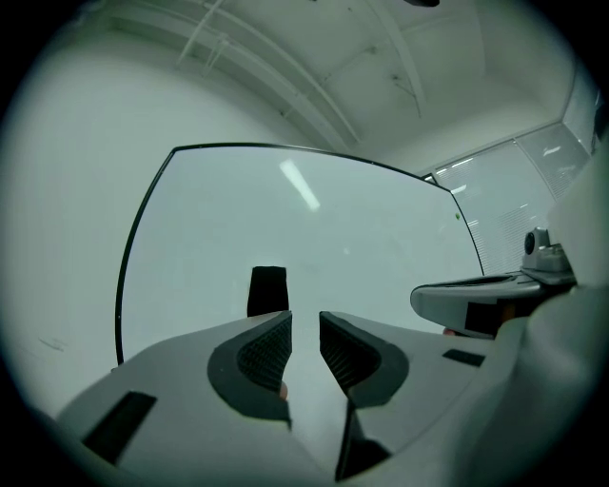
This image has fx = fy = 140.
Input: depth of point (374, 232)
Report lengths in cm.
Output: It's 30.7 cm away.
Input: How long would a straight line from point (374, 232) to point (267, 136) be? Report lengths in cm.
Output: 162.2 cm
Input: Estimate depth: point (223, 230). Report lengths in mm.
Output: Looks like 238 mm.
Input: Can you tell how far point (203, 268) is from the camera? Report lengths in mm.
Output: Roughly 206 mm.
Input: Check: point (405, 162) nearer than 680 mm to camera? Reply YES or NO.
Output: NO
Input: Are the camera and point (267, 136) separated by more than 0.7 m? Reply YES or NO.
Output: YES
